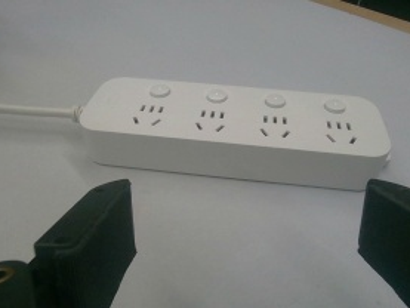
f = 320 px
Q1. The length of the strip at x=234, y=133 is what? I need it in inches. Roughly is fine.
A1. around 8 inches

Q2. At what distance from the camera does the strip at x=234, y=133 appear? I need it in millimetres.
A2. around 204 millimetres

